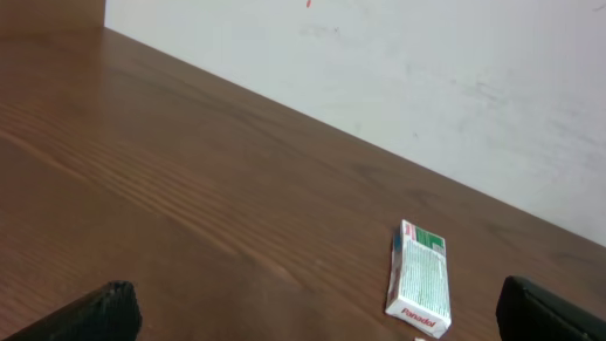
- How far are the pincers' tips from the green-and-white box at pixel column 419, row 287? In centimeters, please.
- I estimate 26.1 centimeters.
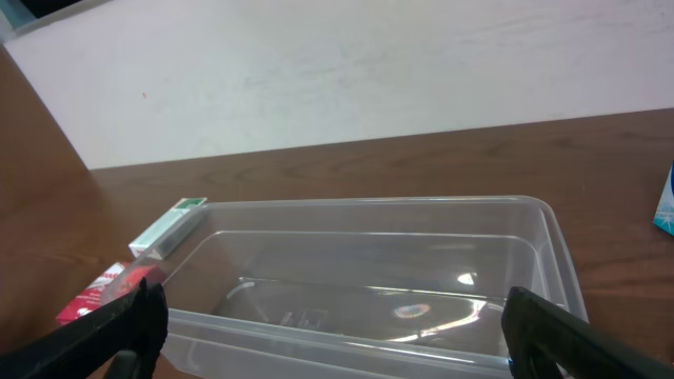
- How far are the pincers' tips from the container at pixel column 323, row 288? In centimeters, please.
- I estimate 25.5 centimeters.
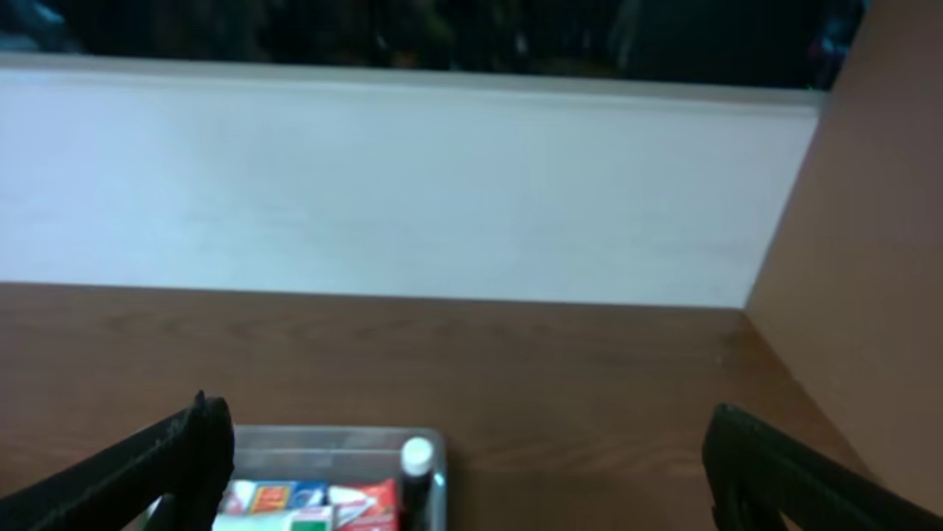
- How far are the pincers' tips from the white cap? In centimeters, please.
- I estimate 39.2 centimeters.
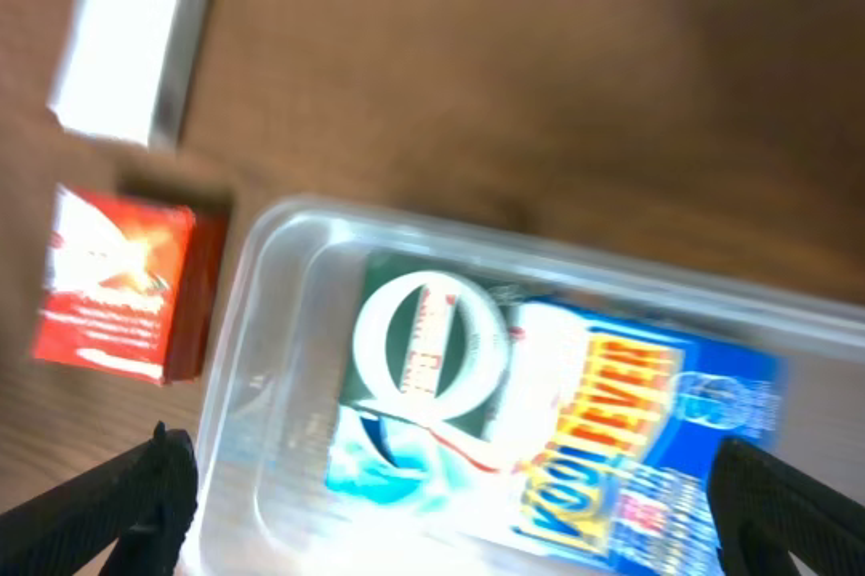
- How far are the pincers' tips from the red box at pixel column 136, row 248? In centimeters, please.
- I estimate 21.9 centimeters.
